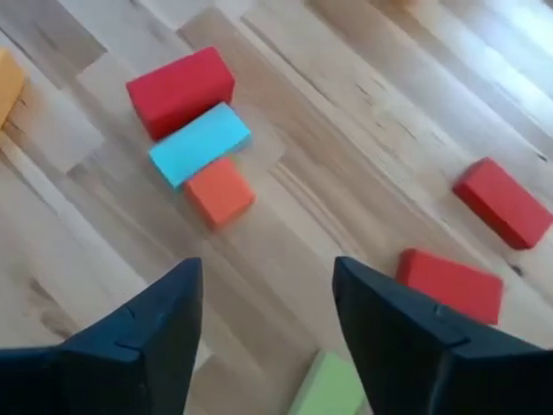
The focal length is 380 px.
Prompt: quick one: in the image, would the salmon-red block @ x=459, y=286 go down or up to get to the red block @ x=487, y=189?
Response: up

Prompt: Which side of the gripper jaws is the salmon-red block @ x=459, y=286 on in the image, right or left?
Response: right

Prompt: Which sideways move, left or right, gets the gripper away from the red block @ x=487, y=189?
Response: left

